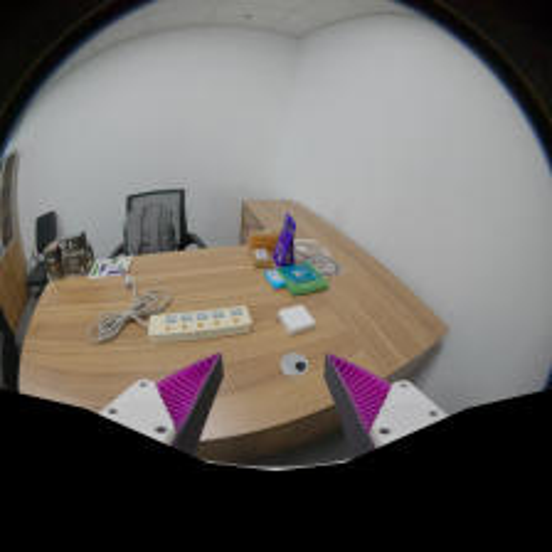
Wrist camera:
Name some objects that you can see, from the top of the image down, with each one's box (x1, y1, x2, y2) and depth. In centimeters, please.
black office chair: [108, 190, 207, 259]; 120.4 cm
gray backpack: [123, 205, 175, 256]; 106.2 cm
purple snack bag: [274, 212, 296, 266]; 79.2 cm
small brown box: [249, 229, 278, 254]; 87.5 cm
small brown box: [251, 249, 271, 269]; 81.0 cm
green package: [276, 261, 328, 296]; 73.1 cm
blue packet: [281, 264, 320, 283]; 75.0 cm
blue packet: [264, 271, 286, 288]; 72.9 cm
white cable: [89, 276, 170, 343]; 53.5 cm
white power strip: [148, 306, 251, 343]; 51.3 cm
white square box: [278, 306, 315, 335]; 57.3 cm

